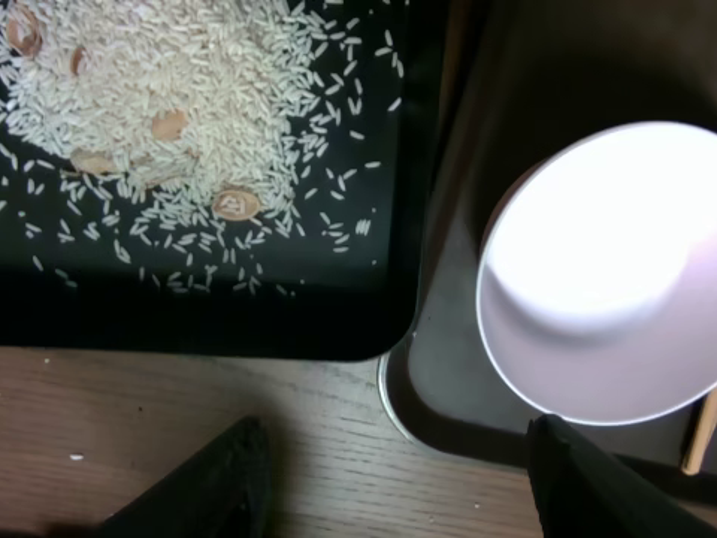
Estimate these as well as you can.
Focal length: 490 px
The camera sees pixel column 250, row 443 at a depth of 9 cm.
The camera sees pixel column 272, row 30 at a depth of 19 cm.
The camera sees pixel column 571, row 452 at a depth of 7 cm.
